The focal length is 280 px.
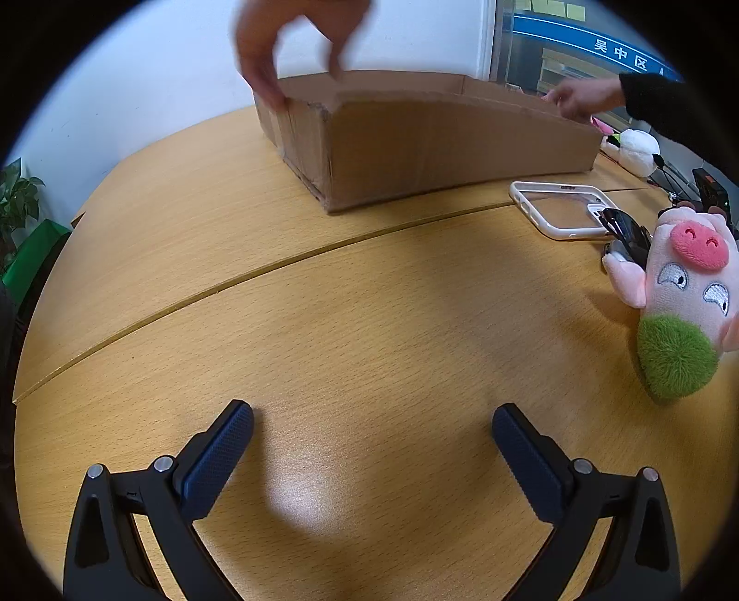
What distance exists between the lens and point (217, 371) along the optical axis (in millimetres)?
119

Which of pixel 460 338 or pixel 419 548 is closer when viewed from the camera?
pixel 419 548

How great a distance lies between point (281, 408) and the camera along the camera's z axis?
4.35 inches

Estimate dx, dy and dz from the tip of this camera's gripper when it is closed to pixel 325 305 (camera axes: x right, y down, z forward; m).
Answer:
(-0.023, -0.041, 0.012)

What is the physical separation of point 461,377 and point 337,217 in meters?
0.136

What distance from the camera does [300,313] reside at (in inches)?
5.51

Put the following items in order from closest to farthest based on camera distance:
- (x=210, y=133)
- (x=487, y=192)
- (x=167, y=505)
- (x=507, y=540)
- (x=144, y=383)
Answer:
1. (x=167, y=505)
2. (x=507, y=540)
3. (x=144, y=383)
4. (x=487, y=192)
5. (x=210, y=133)

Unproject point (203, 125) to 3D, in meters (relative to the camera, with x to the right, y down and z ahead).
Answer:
(-0.442, -0.511, 0.519)

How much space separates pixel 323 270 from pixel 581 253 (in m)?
0.197

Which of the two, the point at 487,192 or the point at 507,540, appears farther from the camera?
the point at 487,192

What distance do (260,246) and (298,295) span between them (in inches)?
2.21

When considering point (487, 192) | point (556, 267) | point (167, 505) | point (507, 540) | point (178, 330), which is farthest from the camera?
point (487, 192)

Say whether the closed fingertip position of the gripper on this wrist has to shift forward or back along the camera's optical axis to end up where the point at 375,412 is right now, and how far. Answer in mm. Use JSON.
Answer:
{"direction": "back", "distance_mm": 20}

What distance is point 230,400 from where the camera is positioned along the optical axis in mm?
111

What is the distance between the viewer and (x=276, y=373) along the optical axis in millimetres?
120

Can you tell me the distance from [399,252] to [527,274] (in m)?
0.083

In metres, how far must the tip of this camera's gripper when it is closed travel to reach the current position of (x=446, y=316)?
0.053

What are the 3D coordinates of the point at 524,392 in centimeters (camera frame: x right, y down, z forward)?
(7.0, 3.3, 11.3)

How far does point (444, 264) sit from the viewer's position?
16.1cm

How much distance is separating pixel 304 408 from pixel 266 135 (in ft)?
1.288

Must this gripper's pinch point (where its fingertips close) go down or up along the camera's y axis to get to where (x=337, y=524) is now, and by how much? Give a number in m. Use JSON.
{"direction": "down", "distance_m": 0.040}

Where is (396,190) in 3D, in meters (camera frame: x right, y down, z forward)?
(0.019, -0.093, 0.190)

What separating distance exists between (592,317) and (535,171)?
0.187m

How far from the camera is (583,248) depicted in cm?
18.0

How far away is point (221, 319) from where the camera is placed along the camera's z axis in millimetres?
138

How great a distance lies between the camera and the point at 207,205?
215 mm
